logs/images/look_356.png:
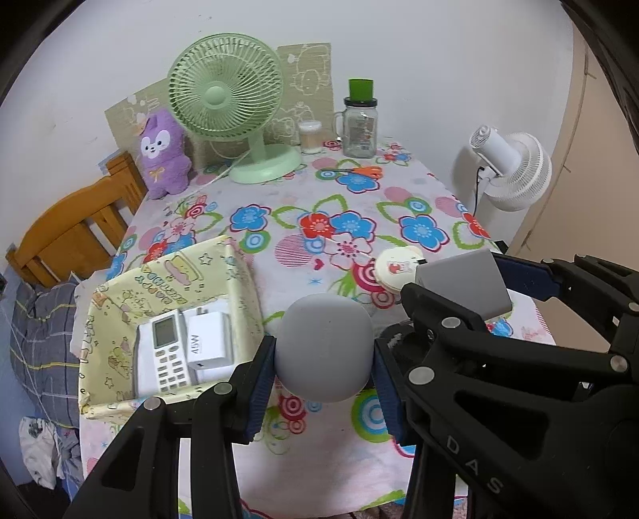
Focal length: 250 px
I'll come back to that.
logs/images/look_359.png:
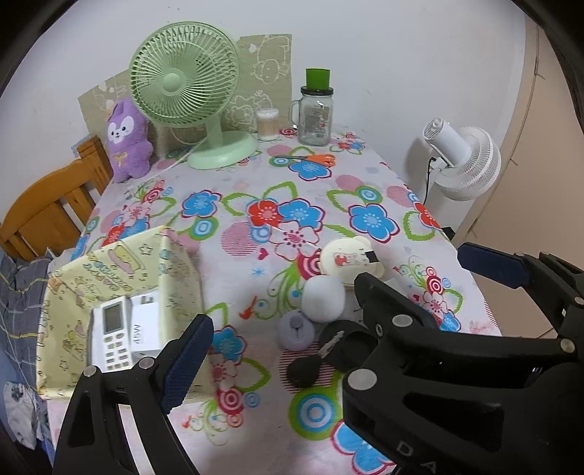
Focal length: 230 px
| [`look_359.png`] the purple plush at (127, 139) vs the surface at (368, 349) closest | the surface at (368, 349) |
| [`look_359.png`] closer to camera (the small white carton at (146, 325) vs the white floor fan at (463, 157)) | the small white carton |
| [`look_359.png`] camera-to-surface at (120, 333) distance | 18.8 cm |
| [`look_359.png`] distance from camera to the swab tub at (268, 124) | 46.8 cm |
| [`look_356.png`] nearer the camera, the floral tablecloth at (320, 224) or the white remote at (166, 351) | the white remote |
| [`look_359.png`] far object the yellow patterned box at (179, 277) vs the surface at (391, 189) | the surface at (391, 189) |
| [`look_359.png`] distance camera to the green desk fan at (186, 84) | 24.6 cm |
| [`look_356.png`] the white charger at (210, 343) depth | 22.5 cm |
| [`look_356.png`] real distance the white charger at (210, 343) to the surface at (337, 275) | 17.3 cm |
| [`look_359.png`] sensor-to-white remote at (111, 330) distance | 18.8 cm |
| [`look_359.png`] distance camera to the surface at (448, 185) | 56.7 cm |
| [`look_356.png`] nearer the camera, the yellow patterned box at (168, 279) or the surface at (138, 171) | the yellow patterned box at (168, 279) |
